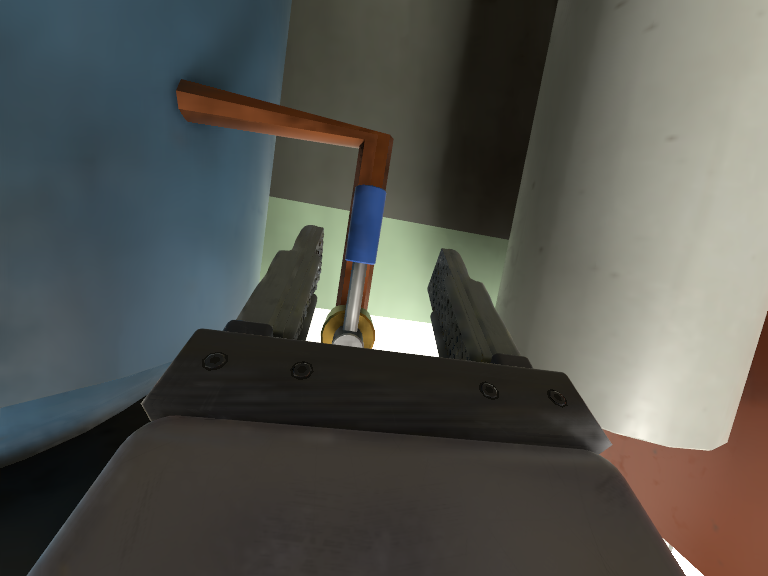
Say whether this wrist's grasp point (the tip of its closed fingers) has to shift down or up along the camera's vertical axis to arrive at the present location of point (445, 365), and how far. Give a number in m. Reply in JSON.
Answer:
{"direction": "down", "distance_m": 0.035}

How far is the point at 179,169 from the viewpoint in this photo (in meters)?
0.204

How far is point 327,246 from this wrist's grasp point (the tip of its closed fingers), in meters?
0.665

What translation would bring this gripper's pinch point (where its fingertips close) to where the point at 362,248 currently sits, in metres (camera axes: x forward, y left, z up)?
(0.017, 0.011, 0.009)

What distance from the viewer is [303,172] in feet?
2.492

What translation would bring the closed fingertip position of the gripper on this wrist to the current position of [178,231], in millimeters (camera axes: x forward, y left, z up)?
(59, 155, 28)

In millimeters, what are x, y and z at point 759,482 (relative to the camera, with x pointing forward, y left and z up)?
(394, -535, -277)

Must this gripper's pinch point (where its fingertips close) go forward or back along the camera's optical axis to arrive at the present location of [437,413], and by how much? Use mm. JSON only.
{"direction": "back", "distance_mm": 95}

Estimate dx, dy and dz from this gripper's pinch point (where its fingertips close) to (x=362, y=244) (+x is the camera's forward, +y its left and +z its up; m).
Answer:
(0.016, 0.011, 0.011)

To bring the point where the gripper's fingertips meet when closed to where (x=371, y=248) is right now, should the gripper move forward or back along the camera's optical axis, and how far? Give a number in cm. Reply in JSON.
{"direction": "forward", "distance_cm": 1.9}

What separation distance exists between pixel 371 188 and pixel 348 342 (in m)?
0.095

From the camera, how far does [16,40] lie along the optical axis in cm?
13.0

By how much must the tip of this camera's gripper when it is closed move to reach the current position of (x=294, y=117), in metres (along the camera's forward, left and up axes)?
(0.046, 0.062, 0.107)

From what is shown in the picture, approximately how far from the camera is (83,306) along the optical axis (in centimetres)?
16.7

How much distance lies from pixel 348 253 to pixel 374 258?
1.7cm

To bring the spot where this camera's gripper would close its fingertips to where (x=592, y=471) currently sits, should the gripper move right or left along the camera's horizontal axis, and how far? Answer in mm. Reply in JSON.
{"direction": "right", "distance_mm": 43}

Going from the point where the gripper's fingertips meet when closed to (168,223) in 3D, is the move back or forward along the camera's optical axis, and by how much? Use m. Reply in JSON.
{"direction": "forward", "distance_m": 0.051}

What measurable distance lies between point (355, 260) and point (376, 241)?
18mm

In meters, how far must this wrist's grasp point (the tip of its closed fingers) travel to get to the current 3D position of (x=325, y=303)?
0.680

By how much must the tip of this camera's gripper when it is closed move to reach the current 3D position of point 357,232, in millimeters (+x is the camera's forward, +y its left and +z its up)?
(16, 14, 18)
